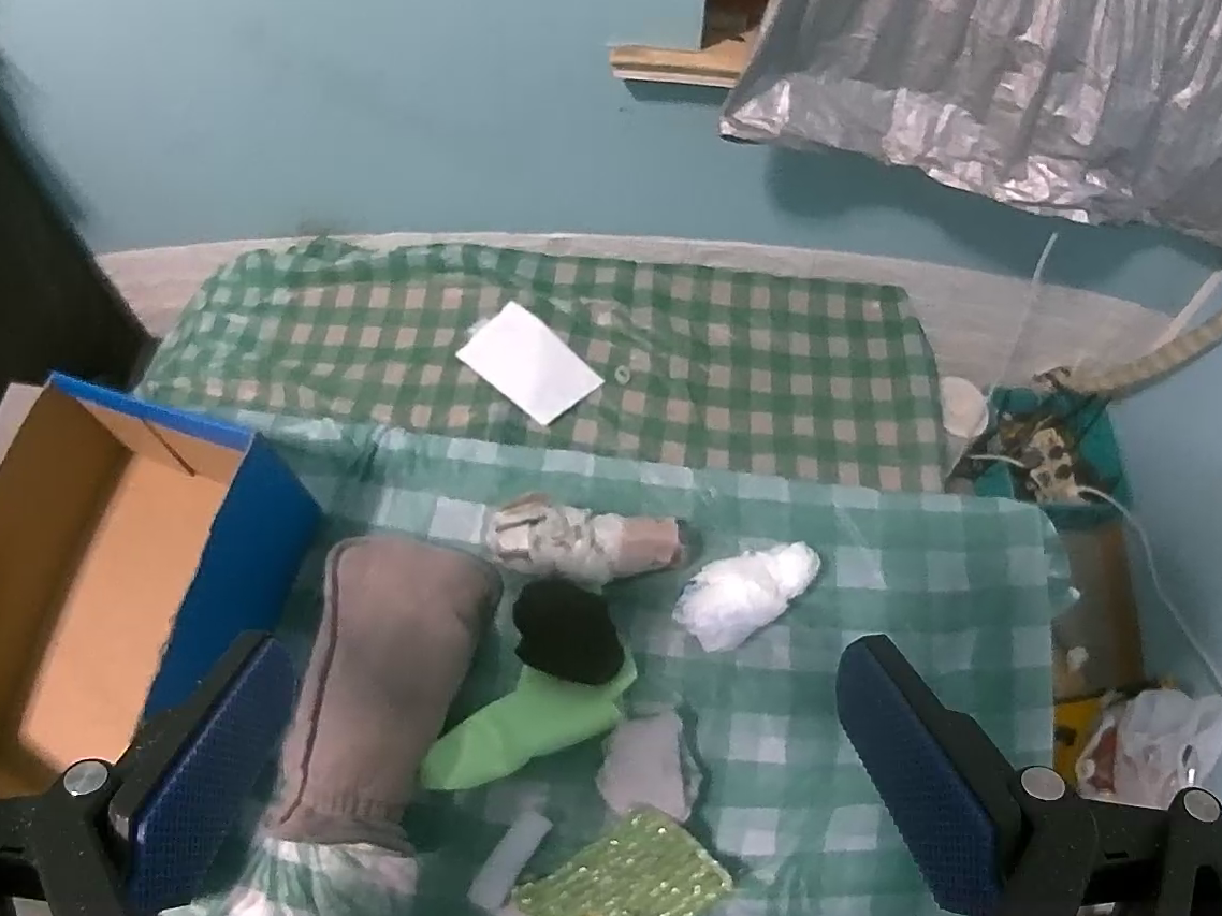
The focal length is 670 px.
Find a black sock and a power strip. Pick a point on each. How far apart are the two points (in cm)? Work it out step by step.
Black sock: at (566, 636), depth ≈ 36.9 cm
Power strip: at (1049, 448), depth ≈ 111.3 cm
Offset across the image ≈ 101.2 cm
Depth offset = 111.3 - 36.9 = 74.4 cm
Distance = sqrt(offset across the image^2 + depth offset^2) = sqrt(101.2^2 + 74.4^2) = 125.6 cm
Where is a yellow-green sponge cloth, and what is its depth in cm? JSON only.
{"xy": [625, 888], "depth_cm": 31.4}
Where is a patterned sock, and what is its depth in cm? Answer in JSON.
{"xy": [571, 544], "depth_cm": 38.9}
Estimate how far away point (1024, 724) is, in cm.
35.0
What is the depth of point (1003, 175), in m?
0.638
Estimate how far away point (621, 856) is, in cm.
32.0
